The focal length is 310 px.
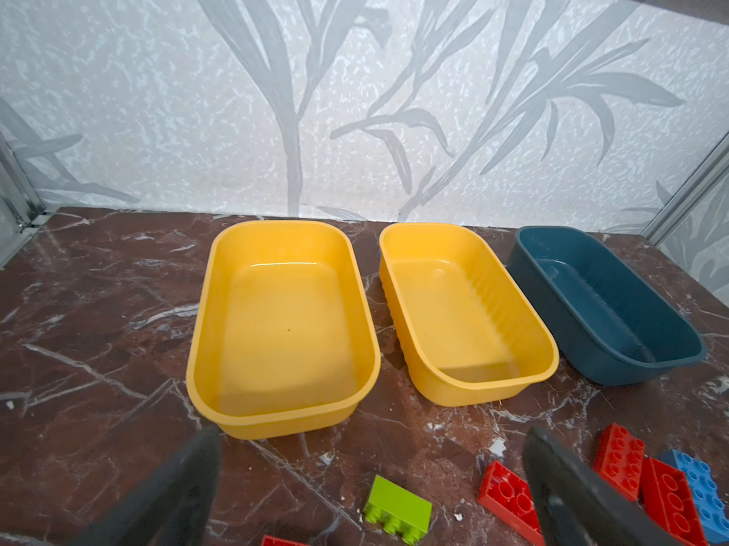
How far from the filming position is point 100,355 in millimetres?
318

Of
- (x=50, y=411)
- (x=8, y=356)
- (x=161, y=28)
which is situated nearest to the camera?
(x=50, y=411)

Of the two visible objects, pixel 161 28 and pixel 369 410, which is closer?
pixel 369 410

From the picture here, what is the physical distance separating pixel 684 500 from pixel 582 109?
515 millimetres

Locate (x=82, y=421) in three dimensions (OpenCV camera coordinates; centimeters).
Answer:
(-24.9, 12.2, 27.6)

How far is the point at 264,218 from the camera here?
526 mm

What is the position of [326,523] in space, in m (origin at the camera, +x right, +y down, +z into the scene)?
(-0.031, 0.190, 0.251)

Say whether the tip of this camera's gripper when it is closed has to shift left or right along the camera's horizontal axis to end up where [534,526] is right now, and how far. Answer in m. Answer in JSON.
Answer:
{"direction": "right", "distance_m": 0.140}

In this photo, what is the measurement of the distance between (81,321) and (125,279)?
0.211 ft

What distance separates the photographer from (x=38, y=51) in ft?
1.23

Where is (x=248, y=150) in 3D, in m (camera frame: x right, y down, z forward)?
(-0.181, -0.179, 0.481)

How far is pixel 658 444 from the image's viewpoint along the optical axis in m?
0.34

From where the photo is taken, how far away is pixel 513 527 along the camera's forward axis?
265mm

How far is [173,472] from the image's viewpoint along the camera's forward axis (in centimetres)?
7.6

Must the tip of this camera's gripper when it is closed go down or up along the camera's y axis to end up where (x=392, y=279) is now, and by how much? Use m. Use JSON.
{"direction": "up", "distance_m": 0.043}

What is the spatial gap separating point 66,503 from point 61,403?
8.5 cm

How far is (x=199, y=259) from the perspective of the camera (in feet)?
1.41

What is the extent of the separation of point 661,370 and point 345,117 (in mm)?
504

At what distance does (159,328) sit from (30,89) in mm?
341

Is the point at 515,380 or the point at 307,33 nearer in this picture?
the point at 515,380

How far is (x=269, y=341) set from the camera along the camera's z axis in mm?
351

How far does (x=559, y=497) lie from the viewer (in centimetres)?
7.7

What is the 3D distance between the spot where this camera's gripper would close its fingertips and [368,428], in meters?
0.23

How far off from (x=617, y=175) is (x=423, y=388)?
1.979ft

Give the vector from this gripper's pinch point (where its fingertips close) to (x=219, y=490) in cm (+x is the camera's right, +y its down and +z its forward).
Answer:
(-12.0, 11.7, 16.1)

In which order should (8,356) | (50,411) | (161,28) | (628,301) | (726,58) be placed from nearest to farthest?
1. (50,411)
2. (8,356)
3. (161,28)
4. (628,301)
5. (726,58)
